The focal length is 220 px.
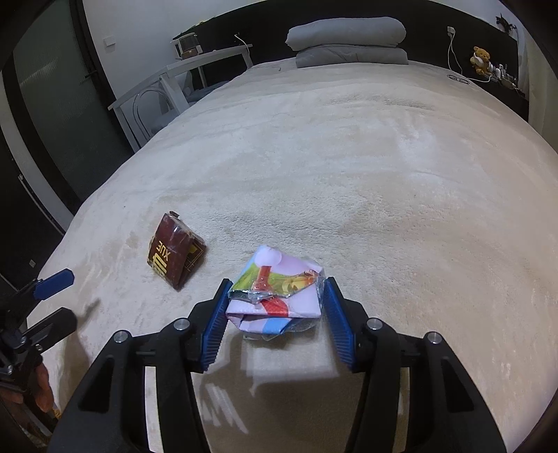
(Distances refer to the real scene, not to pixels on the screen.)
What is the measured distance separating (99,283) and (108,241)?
0.07 m

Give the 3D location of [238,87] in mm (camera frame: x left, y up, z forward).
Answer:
(161, 614, 754)

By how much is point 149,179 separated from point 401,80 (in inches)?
29.42

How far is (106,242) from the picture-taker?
0.795 feet

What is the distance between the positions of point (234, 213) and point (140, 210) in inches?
6.15

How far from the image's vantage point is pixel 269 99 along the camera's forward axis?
0.46 meters

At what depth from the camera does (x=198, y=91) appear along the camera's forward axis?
1473mm

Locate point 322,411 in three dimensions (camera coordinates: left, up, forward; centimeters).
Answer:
(-2.6, -10.2, 8.7)

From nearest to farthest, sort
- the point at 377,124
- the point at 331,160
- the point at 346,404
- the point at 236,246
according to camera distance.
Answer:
the point at 346,404 < the point at 236,246 < the point at 331,160 < the point at 377,124

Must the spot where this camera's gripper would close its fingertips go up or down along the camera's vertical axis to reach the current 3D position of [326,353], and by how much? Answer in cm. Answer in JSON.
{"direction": "down", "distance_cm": 3.7}

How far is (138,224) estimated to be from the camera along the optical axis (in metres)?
0.24

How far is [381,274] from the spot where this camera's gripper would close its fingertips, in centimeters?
7.2

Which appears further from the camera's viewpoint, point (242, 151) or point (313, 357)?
point (242, 151)

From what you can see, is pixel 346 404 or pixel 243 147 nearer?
pixel 346 404

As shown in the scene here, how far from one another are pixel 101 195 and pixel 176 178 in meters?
0.25

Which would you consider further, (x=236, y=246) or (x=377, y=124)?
(x=377, y=124)

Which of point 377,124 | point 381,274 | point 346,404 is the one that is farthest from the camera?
point 377,124

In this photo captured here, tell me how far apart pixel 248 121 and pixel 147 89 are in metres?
1.31

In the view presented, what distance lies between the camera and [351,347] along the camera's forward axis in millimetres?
65

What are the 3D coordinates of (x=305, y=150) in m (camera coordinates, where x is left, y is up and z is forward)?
(-0.037, 0.101, 0.252)

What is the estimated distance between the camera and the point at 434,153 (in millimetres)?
196

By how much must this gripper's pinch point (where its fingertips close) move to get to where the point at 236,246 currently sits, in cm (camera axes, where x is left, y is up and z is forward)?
(3.6, 2.3, 5.7)

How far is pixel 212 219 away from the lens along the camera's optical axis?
8.15 inches

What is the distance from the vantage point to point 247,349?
128 millimetres

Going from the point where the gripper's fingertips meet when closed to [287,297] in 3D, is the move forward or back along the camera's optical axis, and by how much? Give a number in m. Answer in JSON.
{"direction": "back", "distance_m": 0.028}

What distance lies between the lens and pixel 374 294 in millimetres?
126

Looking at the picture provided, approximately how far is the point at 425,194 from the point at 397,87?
34.2 cm
